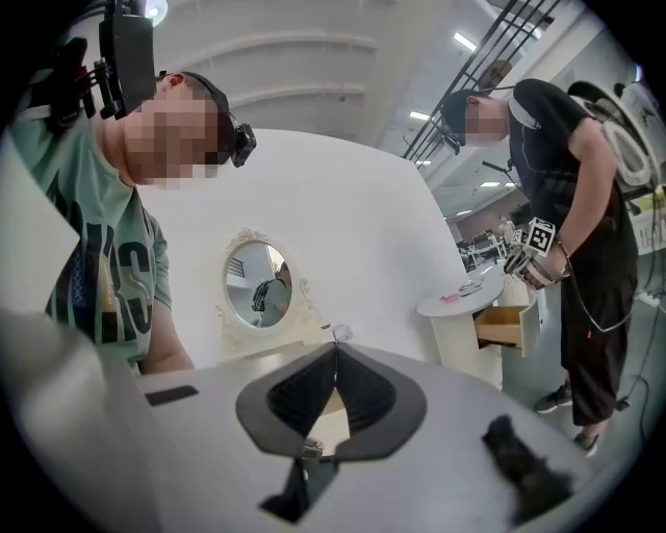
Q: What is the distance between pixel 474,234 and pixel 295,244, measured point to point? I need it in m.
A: 8.380
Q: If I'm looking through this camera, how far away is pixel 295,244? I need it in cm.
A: 102.9
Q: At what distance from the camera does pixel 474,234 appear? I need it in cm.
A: 585.5
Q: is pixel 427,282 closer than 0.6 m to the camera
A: No.
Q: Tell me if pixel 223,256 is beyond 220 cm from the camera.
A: No.
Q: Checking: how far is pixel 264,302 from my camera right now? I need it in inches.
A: 37.6
